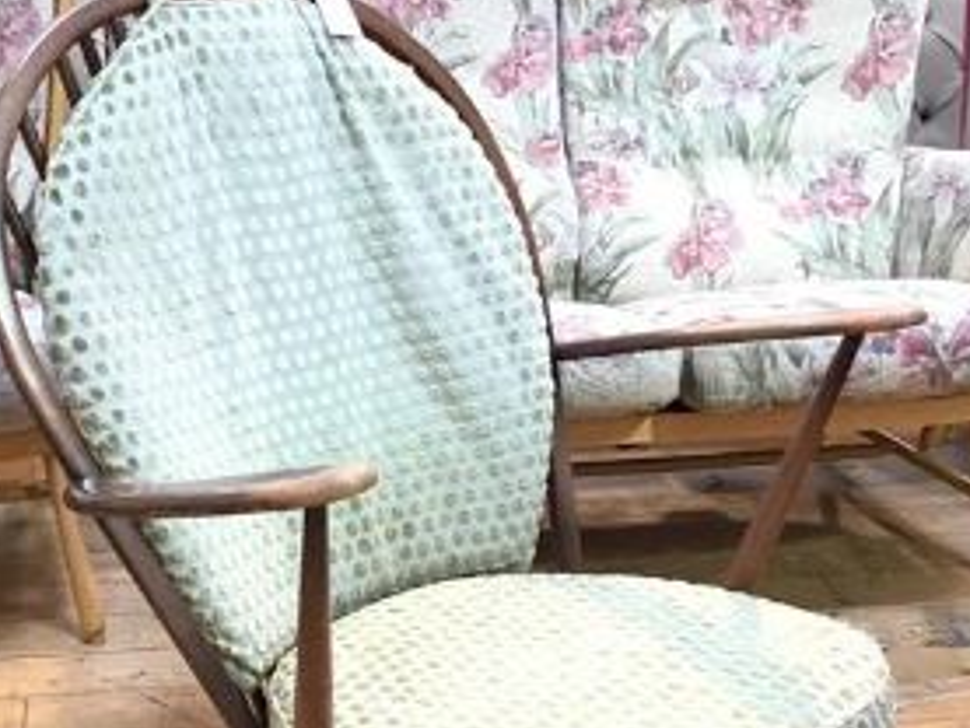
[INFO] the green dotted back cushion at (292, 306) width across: 0.42 m
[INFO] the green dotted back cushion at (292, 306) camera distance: 2.06 m
